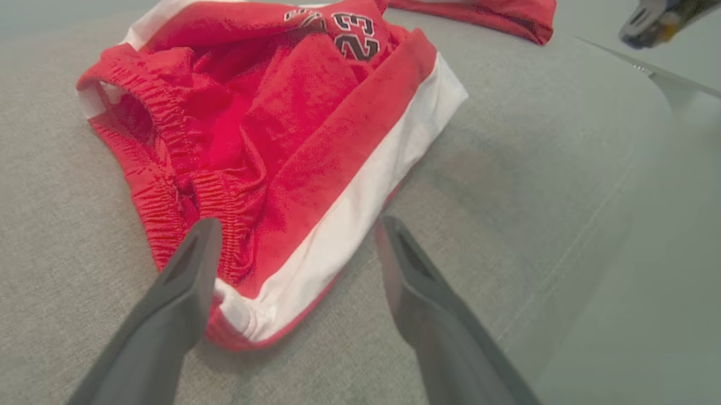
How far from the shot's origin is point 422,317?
0.247ft

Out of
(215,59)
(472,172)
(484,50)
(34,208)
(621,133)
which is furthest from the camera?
(484,50)

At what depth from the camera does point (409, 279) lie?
0.265 feet

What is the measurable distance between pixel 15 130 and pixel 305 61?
176 mm

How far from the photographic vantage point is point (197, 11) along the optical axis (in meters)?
0.22

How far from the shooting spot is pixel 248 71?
9.43 inches

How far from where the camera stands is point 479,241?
23.0 centimetres

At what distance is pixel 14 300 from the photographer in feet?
0.46

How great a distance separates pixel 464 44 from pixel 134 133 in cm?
31.6

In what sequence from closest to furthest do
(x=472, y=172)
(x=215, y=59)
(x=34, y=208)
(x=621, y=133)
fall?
(x=34, y=208) < (x=215, y=59) < (x=472, y=172) < (x=621, y=133)

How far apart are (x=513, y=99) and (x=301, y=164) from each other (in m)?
0.22

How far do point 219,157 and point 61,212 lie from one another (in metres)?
0.08

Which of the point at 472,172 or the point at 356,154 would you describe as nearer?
the point at 356,154

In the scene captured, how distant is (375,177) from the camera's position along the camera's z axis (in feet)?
0.62

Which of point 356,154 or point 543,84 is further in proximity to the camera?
point 543,84

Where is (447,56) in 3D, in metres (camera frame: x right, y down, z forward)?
(0.077, -0.132, 0.365)

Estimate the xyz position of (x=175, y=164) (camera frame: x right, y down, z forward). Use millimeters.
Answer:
(-84, -17, 169)

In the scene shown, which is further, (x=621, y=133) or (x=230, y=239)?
(x=621, y=133)

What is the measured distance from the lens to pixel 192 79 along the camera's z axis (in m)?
0.20

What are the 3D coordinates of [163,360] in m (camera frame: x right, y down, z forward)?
(-0.036, 0.029, 0.067)

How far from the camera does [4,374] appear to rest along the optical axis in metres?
0.12

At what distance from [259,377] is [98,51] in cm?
28.4

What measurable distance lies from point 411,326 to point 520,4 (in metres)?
0.43
